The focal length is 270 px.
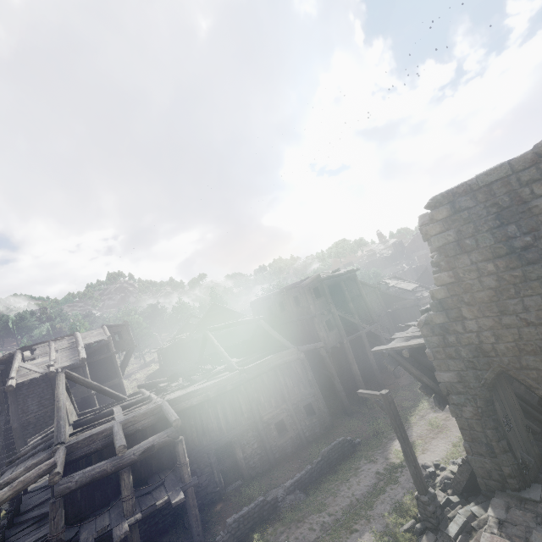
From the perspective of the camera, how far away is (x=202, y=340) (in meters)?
21.8

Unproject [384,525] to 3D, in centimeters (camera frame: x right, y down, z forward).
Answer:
(418, 934, 995)

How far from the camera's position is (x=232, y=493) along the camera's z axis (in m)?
14.3

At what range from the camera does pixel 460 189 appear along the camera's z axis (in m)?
8.34

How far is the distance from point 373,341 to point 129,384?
3366 centimetres

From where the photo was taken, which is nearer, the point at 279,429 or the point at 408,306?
the point at 279,429

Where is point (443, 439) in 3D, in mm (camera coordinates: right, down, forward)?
(8918, 8699, 14023)

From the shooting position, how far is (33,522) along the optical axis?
12438 millimetres

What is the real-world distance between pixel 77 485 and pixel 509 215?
17316mm

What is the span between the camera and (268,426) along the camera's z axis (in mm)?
16797

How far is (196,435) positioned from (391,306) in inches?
1042

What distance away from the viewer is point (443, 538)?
8.71 meters

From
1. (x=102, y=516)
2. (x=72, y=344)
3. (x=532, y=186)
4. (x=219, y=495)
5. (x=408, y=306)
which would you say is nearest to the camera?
(x=532, y=186)

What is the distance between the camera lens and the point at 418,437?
14812 mm

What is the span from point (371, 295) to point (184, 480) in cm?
2400

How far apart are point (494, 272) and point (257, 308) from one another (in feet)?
73.0

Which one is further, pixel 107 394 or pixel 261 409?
pixel 107 394

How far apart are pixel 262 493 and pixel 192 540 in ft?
11.3

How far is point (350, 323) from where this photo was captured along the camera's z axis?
87.5 ft

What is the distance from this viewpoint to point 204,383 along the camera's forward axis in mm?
16984

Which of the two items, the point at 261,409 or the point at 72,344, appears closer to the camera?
the point at 261,409

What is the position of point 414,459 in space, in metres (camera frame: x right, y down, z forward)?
(5.07, 6.65, 9.57)

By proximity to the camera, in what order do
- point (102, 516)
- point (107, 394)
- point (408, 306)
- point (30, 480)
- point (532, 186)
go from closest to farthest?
point (532, 186) → point (30, 480) → point (102, 516) → point (107, 394) → point (408, 306)
